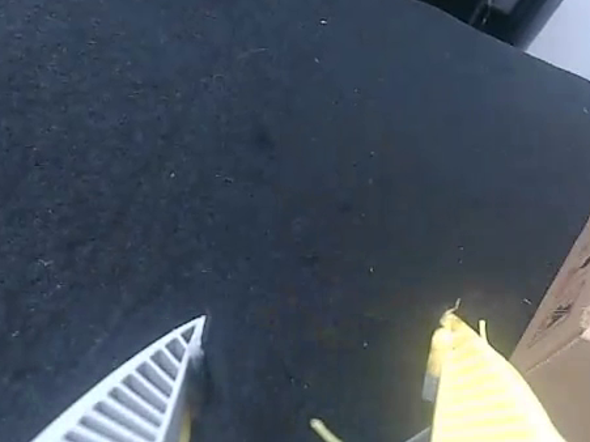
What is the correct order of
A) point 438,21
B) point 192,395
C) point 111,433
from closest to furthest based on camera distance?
point 111,433, point 192,395, point 438,21

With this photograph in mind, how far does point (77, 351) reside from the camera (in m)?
0.183

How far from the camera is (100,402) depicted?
9.7 centimetres

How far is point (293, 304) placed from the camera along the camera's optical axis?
222 mm

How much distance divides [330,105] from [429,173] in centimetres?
6.3

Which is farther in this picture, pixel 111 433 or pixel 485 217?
pixel 485 217

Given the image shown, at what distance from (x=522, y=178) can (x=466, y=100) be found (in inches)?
2.57

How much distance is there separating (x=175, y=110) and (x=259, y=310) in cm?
11.1

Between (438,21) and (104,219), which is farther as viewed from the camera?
(438,21)

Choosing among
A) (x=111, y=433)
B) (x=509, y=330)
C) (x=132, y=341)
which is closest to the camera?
(x=111, y=433)

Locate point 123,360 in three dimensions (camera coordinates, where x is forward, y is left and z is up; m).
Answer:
(0.185, 0.054, -0.044)

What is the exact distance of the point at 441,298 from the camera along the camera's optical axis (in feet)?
0.806

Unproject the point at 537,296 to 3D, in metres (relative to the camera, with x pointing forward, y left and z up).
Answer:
(0.264, -0.106, -0.033)

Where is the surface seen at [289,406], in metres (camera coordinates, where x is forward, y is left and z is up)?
(0.193, 0.002, -0.061)

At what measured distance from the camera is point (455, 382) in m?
0.111

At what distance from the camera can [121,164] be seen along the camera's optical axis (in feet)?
0.796

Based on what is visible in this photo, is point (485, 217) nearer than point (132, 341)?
No

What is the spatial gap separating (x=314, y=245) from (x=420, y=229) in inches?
2.18

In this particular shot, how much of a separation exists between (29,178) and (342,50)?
0.203m

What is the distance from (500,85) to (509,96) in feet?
0.034

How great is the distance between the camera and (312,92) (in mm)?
319

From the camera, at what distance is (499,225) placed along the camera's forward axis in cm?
29.0

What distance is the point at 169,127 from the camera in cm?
26.7
